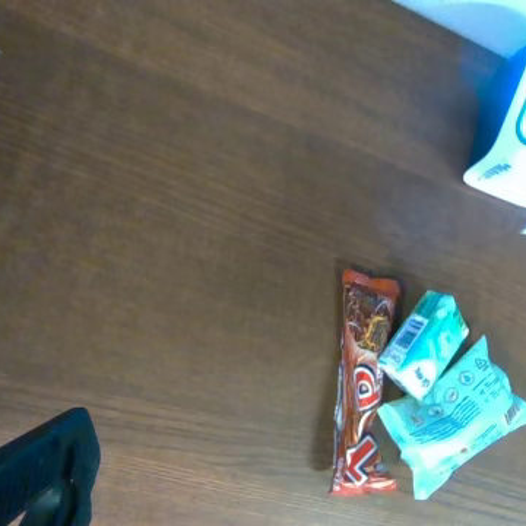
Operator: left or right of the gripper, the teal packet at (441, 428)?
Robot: Right!
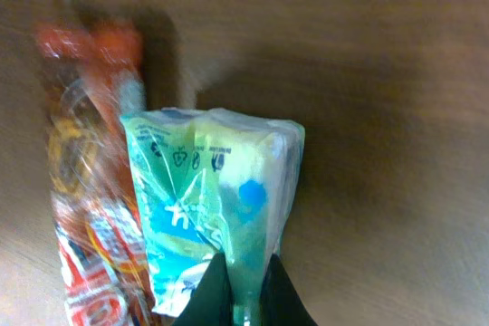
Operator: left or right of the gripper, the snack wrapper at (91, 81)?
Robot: Left!
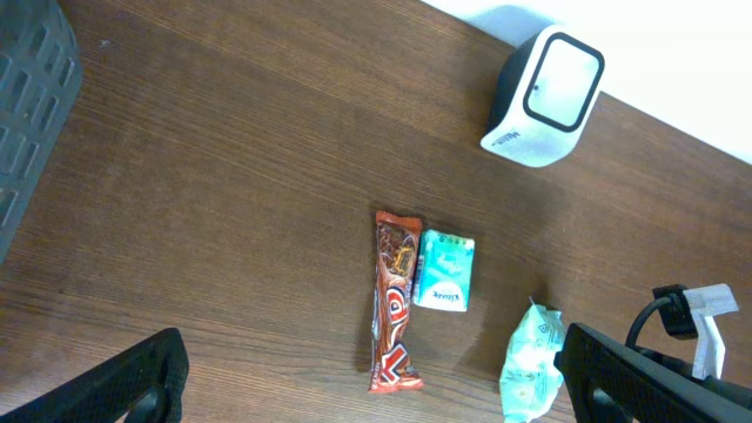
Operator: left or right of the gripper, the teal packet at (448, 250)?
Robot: Right!
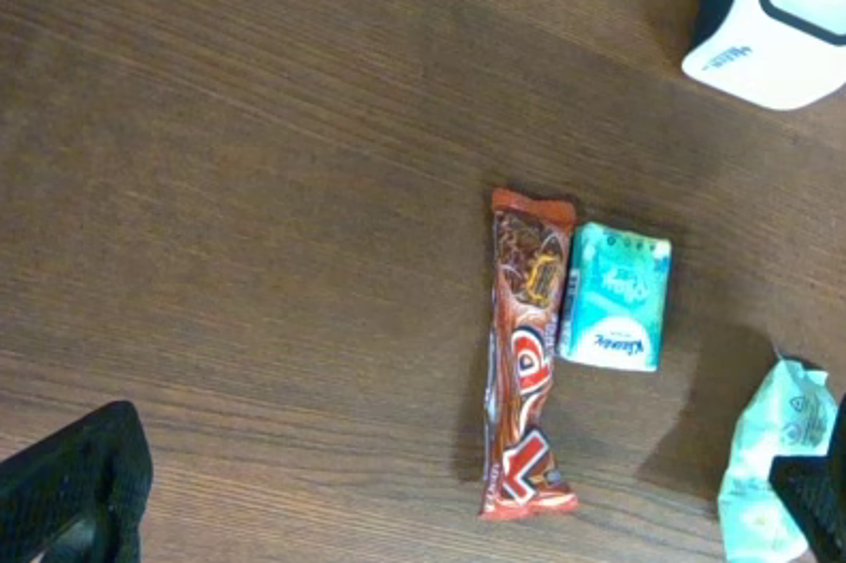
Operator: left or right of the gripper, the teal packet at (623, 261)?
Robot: Right!
